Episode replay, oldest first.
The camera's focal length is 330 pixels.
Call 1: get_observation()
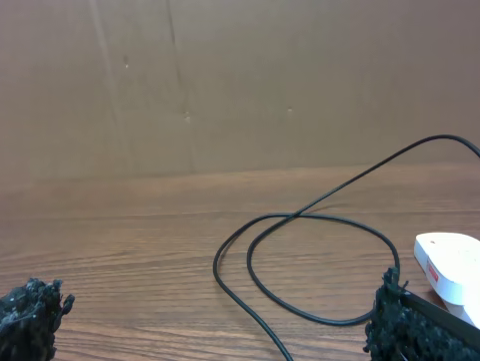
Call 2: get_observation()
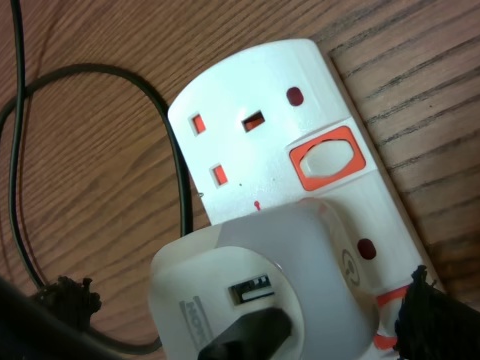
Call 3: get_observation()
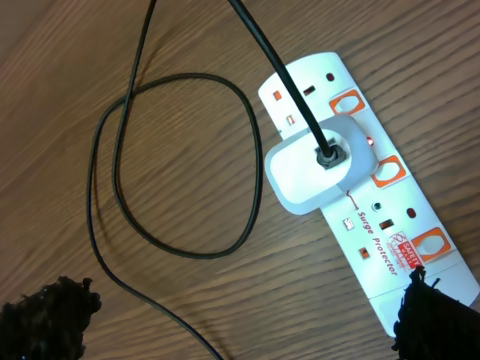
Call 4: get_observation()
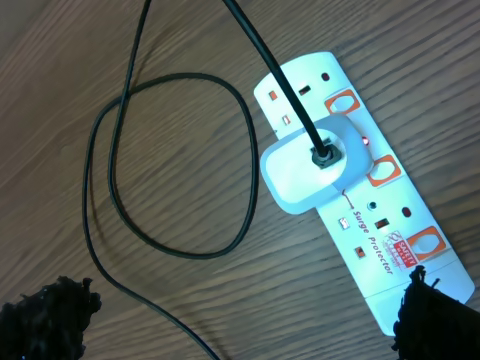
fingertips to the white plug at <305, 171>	5 inches
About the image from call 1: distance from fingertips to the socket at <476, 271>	11 inches
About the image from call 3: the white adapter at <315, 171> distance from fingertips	5 inches
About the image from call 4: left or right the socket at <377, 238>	Right
